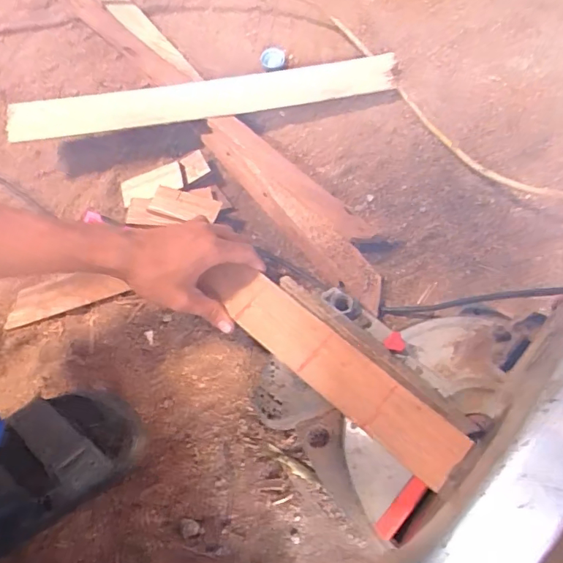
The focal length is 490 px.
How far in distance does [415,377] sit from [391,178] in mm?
270

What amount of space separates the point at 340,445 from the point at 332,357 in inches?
3.09

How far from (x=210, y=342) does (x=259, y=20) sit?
1.586ft

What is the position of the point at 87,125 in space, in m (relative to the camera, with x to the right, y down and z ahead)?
(-0.234, -0.188, 0.586)

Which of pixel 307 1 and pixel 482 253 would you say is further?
pixel 307 1

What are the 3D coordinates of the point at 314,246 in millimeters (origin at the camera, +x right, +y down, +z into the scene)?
(38, -40, 554)

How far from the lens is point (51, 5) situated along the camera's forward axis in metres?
0.731

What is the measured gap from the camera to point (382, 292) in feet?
1.776

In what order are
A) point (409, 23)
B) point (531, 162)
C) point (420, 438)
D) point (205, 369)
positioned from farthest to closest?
point (409, 23), point (531, 162), point (205, 369), point (420, 438)

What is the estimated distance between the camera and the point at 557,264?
54.1 centimetres

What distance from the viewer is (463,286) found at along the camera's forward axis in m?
0.540

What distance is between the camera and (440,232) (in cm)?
56.8

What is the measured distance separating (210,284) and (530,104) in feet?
1.591

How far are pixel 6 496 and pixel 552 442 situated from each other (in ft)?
1.319

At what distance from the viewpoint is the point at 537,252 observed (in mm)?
550

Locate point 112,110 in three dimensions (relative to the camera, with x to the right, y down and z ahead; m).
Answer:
(-0.206, -0.209, 0.594)

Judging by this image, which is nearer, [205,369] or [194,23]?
[205,369]

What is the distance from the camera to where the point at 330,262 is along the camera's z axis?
1.792 ft

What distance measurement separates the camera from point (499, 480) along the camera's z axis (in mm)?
232

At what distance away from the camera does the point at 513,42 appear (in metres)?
0.655

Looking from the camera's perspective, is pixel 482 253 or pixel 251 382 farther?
pixel 482 253

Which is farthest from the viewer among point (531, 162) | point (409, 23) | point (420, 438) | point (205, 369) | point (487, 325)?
point (409, 23)

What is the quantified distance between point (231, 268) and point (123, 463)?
207 millimetres
